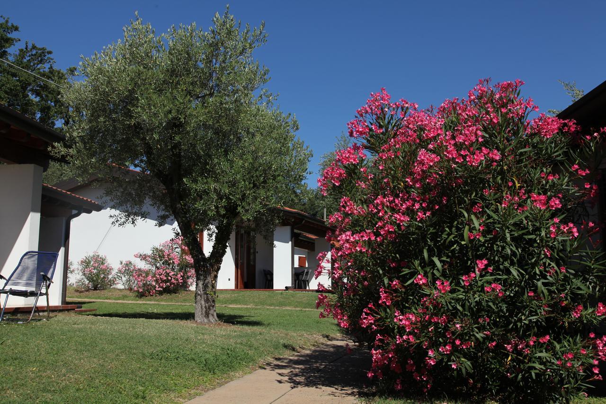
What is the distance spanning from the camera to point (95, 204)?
13062 millimetres

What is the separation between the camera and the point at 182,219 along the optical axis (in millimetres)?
9773

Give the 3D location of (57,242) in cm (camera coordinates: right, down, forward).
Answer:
(-593, 98, 1247)

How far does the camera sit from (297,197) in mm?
9914

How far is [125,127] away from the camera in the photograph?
29.6 ft

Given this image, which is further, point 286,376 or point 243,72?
point 243,72

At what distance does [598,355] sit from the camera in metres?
4.25

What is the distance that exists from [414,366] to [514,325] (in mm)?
997

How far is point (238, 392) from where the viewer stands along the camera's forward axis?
5379 millimetres

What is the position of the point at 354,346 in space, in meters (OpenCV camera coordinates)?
(0.83, 2.33, 8.31)

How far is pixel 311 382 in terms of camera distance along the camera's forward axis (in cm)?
605

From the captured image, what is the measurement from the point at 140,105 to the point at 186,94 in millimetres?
789

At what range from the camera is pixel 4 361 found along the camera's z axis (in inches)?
201

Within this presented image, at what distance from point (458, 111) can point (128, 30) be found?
6576 mm

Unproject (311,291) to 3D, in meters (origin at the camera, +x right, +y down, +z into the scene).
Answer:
(0.34, 3.50, 20.20)

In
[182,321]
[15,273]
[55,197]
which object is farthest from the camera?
[55,197]

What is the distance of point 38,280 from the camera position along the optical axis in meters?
8.29

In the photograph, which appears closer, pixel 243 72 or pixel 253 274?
pixel 243 72

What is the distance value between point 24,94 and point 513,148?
3817 cm

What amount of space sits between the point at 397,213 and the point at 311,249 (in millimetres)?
26109

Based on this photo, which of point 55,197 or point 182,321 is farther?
point 55,197

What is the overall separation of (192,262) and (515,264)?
1520 cm

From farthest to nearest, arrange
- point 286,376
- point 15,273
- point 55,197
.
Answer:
point 55,197, point 15,273, point 286,376
